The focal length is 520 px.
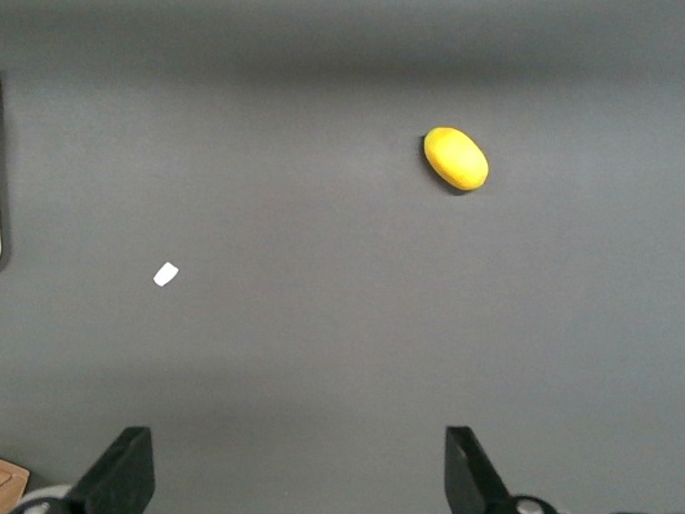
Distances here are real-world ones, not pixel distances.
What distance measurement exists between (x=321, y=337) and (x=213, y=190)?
210 mm

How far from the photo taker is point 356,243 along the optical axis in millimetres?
586

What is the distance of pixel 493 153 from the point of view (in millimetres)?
584

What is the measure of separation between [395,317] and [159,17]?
1.384ft

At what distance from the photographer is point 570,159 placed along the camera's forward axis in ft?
1.929

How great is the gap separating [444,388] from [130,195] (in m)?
0.427

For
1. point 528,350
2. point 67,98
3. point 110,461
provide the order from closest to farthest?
point 110,461 < point 67,98 < point 528,350

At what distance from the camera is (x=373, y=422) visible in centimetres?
61.6

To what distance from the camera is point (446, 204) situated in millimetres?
586

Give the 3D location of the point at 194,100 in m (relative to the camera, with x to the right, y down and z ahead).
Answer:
(-0.164, -0.173, 0.563)

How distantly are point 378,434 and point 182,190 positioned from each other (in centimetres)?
36.9

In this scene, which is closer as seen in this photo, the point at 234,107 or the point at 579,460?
the point at 234,107

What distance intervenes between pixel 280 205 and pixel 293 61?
0.159 metres

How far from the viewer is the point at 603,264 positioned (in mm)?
604

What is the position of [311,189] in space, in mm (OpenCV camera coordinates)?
(-35, -76, 578)

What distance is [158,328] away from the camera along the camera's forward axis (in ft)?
1.928

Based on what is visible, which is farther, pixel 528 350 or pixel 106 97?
pixel 528 350

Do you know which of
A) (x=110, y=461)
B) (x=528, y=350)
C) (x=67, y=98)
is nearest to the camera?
(x=110, y=461)

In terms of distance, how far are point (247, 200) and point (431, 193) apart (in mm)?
209

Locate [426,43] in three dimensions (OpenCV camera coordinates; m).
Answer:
(0.092, -0.234, 0.568)

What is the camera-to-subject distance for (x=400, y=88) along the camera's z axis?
0.572 m

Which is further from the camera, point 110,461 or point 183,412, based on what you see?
point 183,412

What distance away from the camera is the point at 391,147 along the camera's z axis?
578mm
